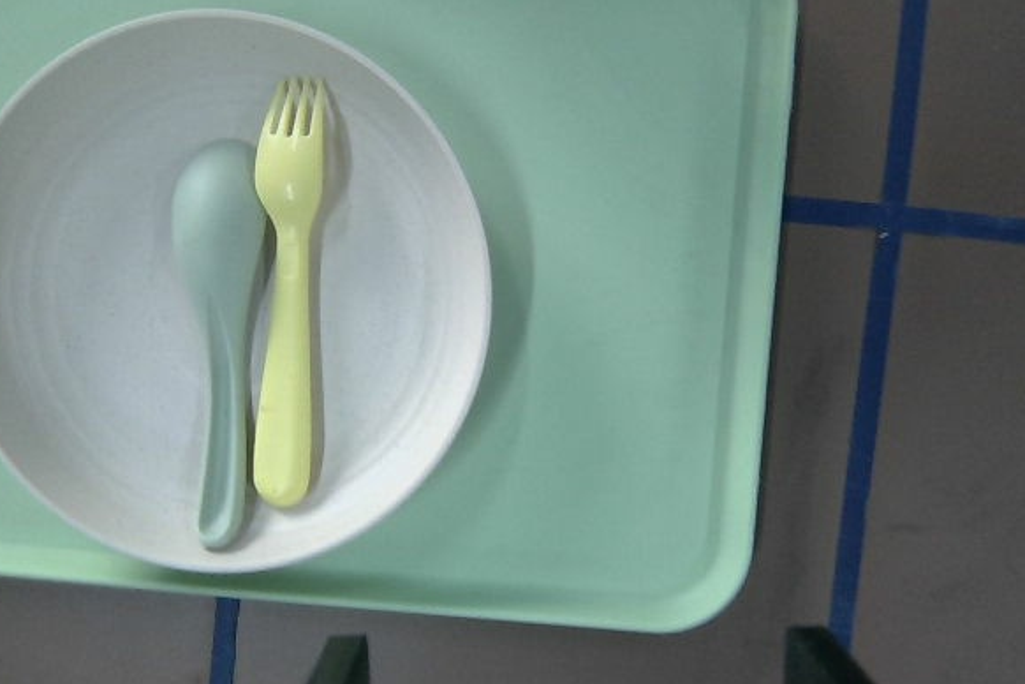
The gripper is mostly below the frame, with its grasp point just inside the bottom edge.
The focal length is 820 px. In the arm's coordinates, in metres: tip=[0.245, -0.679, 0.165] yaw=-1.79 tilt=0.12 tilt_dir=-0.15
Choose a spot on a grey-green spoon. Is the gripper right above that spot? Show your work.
Grey-green spoon: at (217, 212)
Spot straight below the gripper: (551, 519)
Offset right in the image ≈ -0.119 m
Offset up in the image ≈ 0.118 m
Image right, in the arm's axes = (cos(yaw), sin(yaw)) = (cos(-1.79), sin(-1.79)) = (-0.217, -0.976)
Image up, in the arm's axes = (-sin(yaw), cos(yaw)) = (0.976, -0.217)
Move = offset right × image right + offset up × image up = -0.119 × (-0.217, -0.976) + 0.118 × (0.976, -0.217) = (0.141, 0.091) m
Target = tip + move = (0.245, -0.679) + (0.141, 0.091) = (0.386, -0.588) m
Distance to move = √(0.141² + 0.091²) = 0.168 m
Lined up (within 0.02 m)? 0.168 ≥ 0.02, so no
